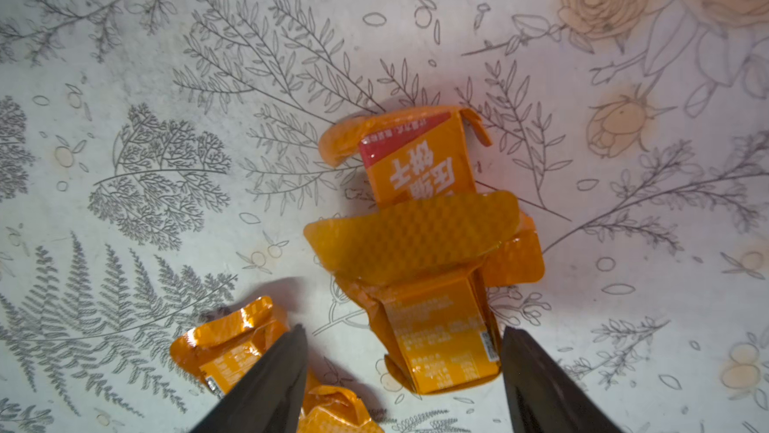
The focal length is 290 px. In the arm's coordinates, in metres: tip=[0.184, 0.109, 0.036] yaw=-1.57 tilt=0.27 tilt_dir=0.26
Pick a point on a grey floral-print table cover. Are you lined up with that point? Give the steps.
Grey floral-print table cover: at (186, 49)
Where the gripper would land: (404, 336)
Offset right in the picture ≈ -0.087 m
Offset up in the picture ≈ 0.092 m
Picture right, in the arm's axes = (cos(yaw), sin(yaw)) = (cos(-1.57), sin(-1.57)) = (0.001, -1.000)
Picture up, in the arm's axes = (-sin(yaw), cos(yaw)) = (1.000, 0.001)
Move = offset right × picture right + offset up × picture up = -0.087 × (0.001, -1.000) + 0.092 × (1.000, 0.001) = (0.092, 0.087) m
Target = tip + move = (0.184, 0.109) + (0.092, 0.087) = (0.276, 0.196) m
Length of the move = √(0.092² + 0.087²) = 0.127 m
Lined up (within 0.02 m)? 0.127 ≥ 0.02, so no
